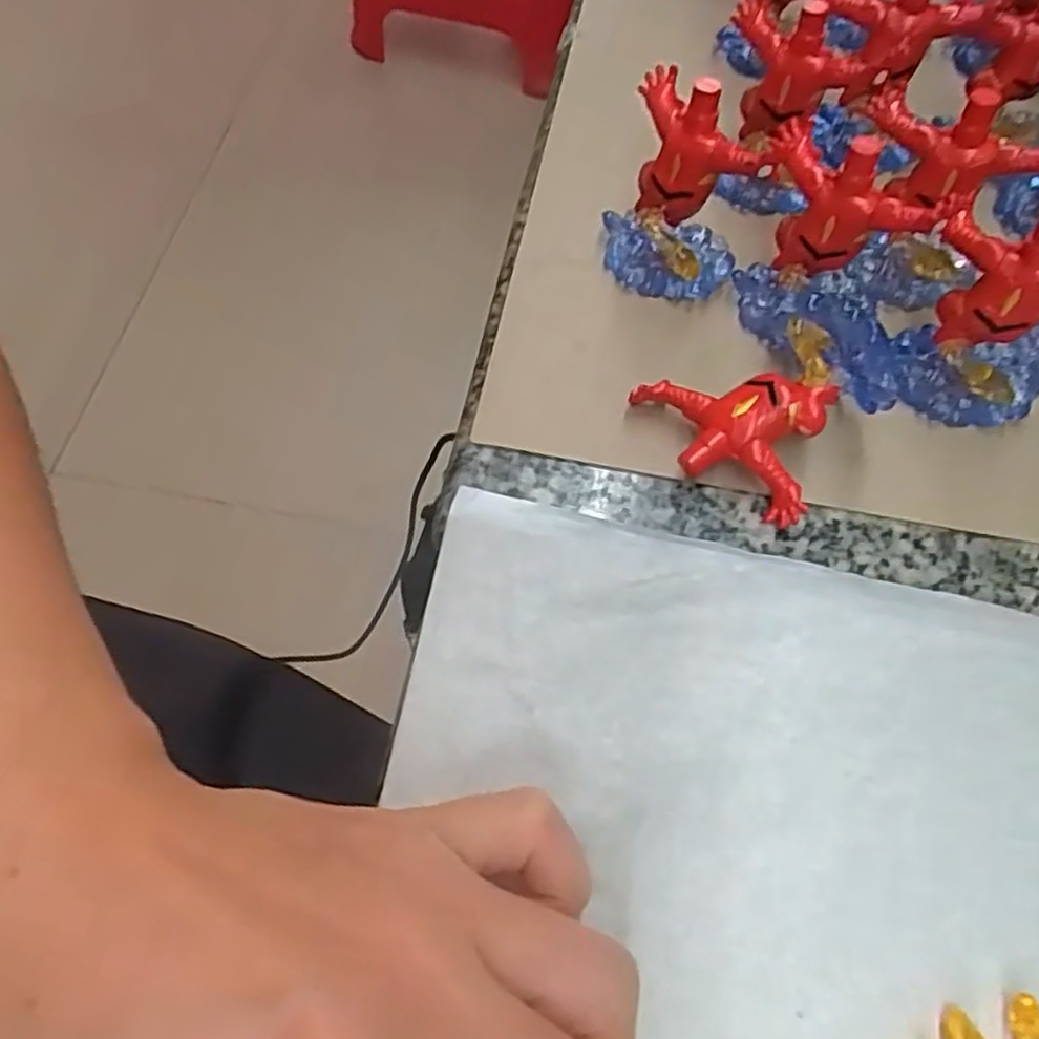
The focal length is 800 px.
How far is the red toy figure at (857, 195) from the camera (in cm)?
19.8
